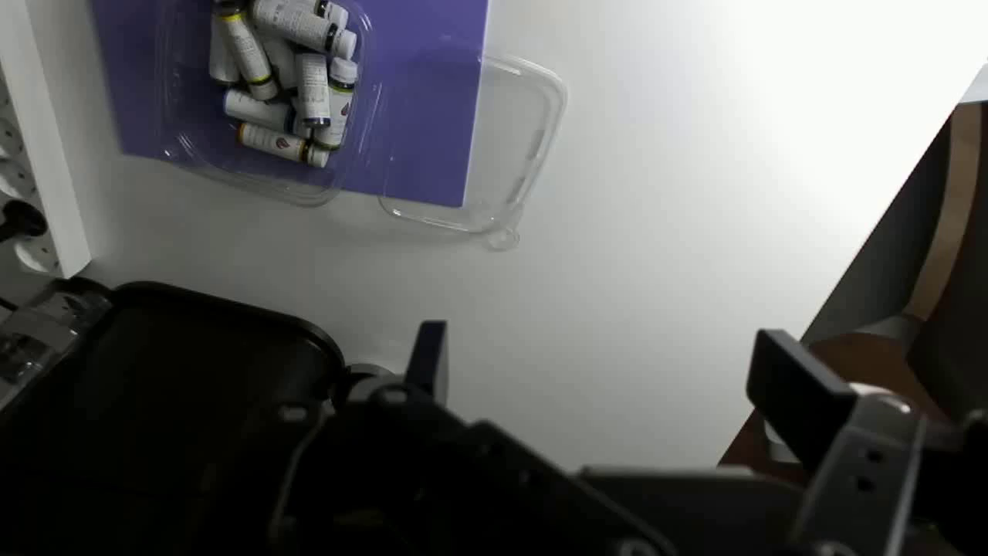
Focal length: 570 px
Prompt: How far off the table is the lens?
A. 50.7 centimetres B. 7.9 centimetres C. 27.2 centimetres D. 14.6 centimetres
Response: A

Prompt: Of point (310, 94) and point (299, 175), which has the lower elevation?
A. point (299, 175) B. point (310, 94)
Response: A

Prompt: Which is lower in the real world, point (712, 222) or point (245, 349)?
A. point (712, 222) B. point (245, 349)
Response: A

